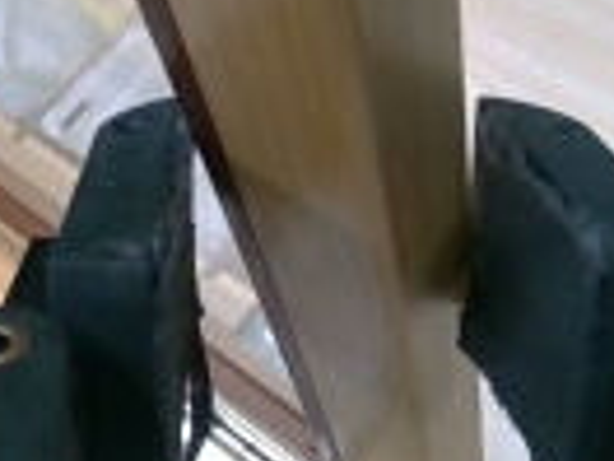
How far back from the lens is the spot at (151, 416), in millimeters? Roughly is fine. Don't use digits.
seventy-seven millimetres
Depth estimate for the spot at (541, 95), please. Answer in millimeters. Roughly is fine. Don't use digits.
three hundred fifty-two millimetres
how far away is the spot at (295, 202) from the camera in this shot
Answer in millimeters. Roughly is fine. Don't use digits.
ninety-five millimetres
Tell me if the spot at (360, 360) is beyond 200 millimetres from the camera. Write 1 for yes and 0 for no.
0
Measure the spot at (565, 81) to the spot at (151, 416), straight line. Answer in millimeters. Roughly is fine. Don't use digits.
three hundred three millimetres
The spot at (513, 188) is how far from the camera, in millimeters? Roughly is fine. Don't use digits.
ninety-one millimetres
